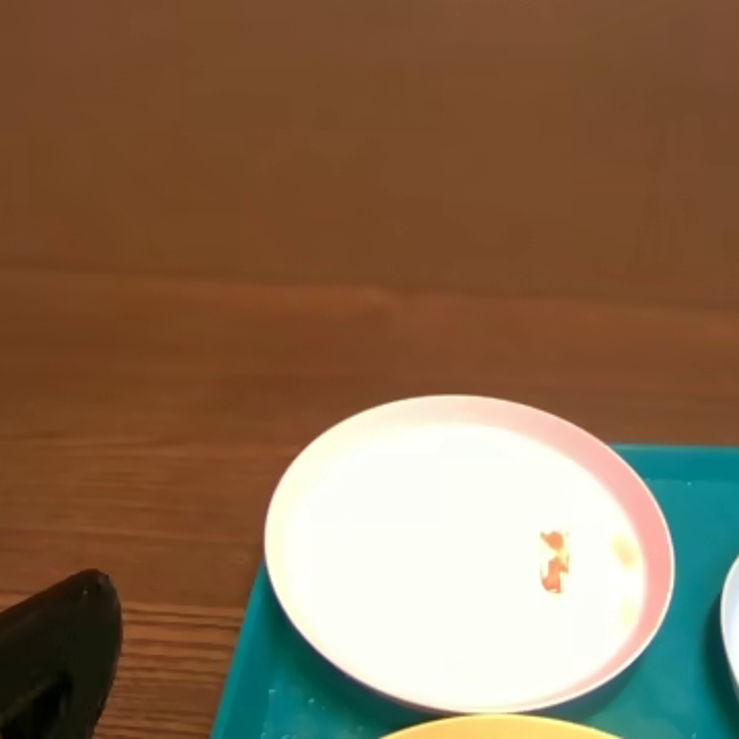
1. How far do the arm's fingertips sit from the white plate at (479, 623)?
A. 8.2 inches B. 4.3 inches
A. 8.2 inches
2. Is the tray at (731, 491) left or right of the gripper, and by how much?
A. 6.6 inches to the left B. 6.6 inches to the right
B. 6.6 inches to the right
3. The tray: how far in front of the fingers, along the direction the hand points?
A. 2.0 inches B. 9.6 inches C. 3.4 inches D. 5.7 inches
B. 9.6 inches
